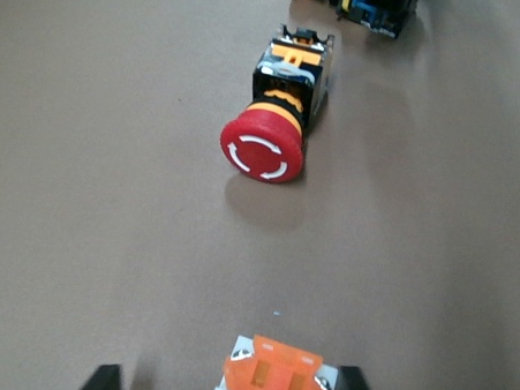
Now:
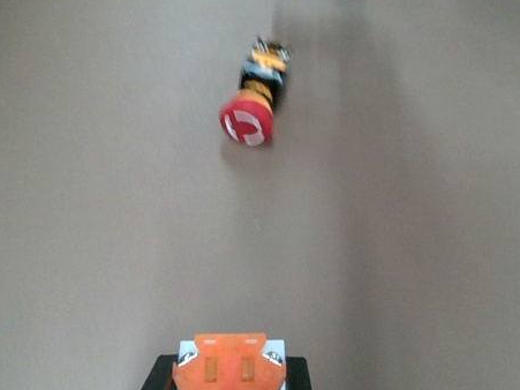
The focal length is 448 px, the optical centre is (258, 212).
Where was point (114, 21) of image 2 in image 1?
[99, 25]
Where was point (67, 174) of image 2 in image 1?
[0, 231]
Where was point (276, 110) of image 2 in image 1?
[310, 129]
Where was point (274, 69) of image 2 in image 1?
[304, 65]
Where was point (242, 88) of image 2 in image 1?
[256, 98]
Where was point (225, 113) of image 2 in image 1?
[229, 136]
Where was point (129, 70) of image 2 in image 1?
[109, 85]
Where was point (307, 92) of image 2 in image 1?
[358, 102]
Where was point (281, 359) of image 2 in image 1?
moved
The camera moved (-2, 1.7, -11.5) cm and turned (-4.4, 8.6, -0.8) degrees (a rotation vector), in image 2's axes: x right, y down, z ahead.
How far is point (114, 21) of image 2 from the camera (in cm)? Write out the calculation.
Same point in image 1: (99, 25)
Lens distortion: small
Without the rotation = (99, 25) rotated by (4.4, -8.6, 0.8) degrees = (14, -35)
Parallax in x = 14 - 114 = -100 px
Pixels from centre = 14 - 258 = -244 px
Depth = (focal length * move right - pixels from centre * move ahead) / parallax = (448 * (-2) - (-244) * (-11.5)) / (-100) = (-896 - 2806) / (-100) = -3702 / (-100) = 37.0 cm
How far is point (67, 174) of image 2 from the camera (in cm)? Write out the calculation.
Same point in image 1: (0, 231)
Lens distortion: small
Without the rotation = (0, 231) rotated by (4.4, -8.6, 0.8) degrees = (-99, 192)
Parallax in x = -99 - 67 = -166 px
Pixels from centre = -99 - 258 = -357 px
Depth = (focal length * move right - pixels from centre * move ahead) / parallax = (448 * (-2) - (-357) * (-11.5)) / (-166) = (-896 - 4105.5) / (-166) = -5001.5 / (-166) = 30.1 cm
